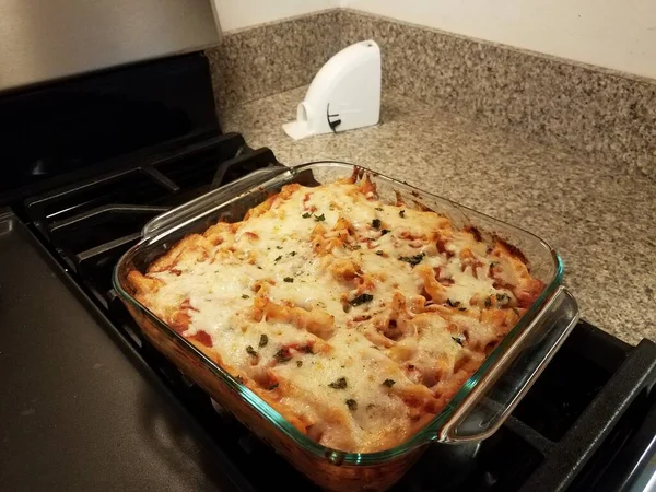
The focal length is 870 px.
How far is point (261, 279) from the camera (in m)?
0.548
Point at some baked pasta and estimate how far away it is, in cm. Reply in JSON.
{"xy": [341, 307], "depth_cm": 52.1}
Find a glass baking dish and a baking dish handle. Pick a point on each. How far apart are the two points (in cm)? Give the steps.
Glass baking dish: at (464, 405), depth: about 43.4 cm
Baking dish handle: at (513, 373), depth: about 45.9 cm
Gap across the image: about 3.2 cm
Depth gap = 45.9 - 43.4 = 2.5 cm
Distance = sqrt(gap across the image^2 + depth gap^2) = sqrt(3.2^2 + 2.5^2) = 4.1 cm
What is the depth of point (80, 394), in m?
0.507
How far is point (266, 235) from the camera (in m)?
0.594
